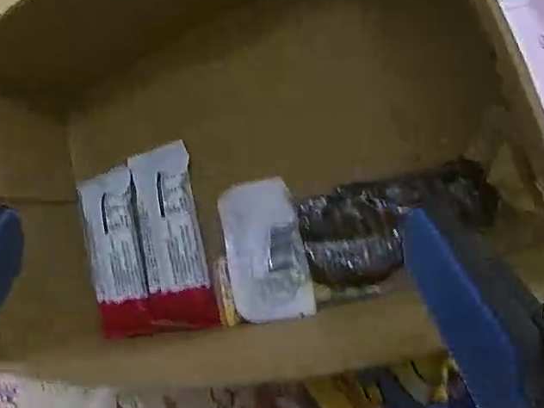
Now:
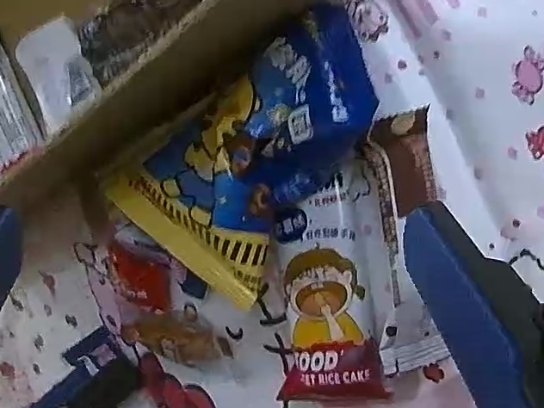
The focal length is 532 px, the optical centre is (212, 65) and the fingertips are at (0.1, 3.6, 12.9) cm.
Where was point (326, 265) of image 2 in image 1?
out of view
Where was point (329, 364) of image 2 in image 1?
out of view
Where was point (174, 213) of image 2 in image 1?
out of view
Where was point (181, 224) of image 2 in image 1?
out of view
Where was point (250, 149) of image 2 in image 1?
[462, 385]
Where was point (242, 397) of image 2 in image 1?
out of view
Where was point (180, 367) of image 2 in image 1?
out of view
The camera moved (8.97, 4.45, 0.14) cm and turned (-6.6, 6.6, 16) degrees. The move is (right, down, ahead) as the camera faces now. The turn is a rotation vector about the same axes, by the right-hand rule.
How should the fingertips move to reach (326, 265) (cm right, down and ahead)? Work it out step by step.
In image 1: out of view, so can't triangulate
Estimated depth ≈ 17.5 cm
Right of the camera ≈ 4.0 cm
Down from the camera ≈ 7.1 cm
Offset = (right, down, depth) − fingertips = (4.0, 7.1, 17.5) − (0.1, 3.6, 12.9) = (3.9, 3.5, 4.6) cm
Between the fingers? no
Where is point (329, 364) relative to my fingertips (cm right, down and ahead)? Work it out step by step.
In image 1: out of view, so can't triangulate
Estimated depth ≈ 16.2 cm
Right of the camera ≈ 4.1 cm
Down from the camera ≈ 10.5 cm
Offset = (right, down, depth) − fingertips = (4.1, 10.5, 16.2) − (0.1, 3.6, 12.9) = (4.0, 6.9, 3.3) cm
Between the fingers? no
